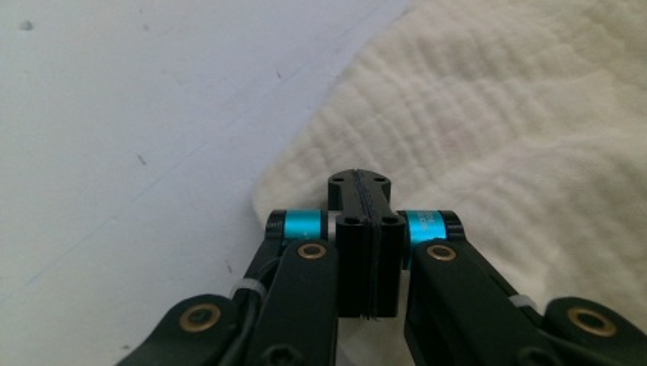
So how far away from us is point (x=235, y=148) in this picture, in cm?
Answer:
I'd estimate 13.1 cm.
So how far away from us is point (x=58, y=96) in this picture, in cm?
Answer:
I'd estimate 14.3 cm.
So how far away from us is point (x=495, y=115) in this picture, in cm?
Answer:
I'd estimate 13.3 cm.
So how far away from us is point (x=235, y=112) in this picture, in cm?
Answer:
I'd estimate 13.7 cm.
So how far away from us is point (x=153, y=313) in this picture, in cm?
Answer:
I'd estimate 10.8 cm.
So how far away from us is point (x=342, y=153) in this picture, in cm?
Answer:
I'd estimate 11.4 cm.
